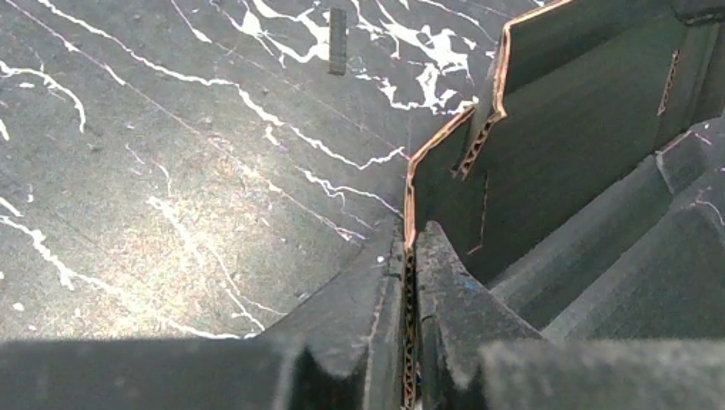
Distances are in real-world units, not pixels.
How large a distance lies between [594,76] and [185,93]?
0.140m

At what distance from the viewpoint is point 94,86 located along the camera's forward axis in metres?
0.208

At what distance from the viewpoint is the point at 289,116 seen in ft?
0.749

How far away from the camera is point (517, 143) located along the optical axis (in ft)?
0.614

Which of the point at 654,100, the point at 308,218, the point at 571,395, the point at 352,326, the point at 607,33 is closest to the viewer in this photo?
the point at 571,395

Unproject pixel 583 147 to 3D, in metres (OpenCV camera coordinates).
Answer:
(0.084, -0.022, 0.226)

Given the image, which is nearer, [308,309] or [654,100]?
[308,309]

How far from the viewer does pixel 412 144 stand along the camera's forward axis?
24.2 cm

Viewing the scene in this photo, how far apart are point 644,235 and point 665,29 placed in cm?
9.9

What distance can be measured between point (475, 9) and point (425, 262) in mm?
196

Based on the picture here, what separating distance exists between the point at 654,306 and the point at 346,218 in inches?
5.49

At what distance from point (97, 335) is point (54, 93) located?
0.256ft

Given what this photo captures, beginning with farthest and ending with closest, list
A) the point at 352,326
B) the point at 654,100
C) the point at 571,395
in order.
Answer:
the point at 654,100 > the point at 352,326 > the point at 571,395

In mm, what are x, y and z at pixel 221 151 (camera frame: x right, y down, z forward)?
(-48, -19, 215)

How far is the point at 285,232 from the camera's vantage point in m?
0.213

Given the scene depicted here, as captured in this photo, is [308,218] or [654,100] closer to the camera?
[308,218]

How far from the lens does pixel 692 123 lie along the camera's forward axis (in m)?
0.283

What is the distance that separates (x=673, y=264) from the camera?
0.266 metres

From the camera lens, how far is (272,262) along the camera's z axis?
0.209 metres

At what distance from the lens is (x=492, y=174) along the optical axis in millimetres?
188

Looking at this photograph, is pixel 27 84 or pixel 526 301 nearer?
pixel 27 84

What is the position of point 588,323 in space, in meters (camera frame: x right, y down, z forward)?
(0.090, 0.047, 0.241)
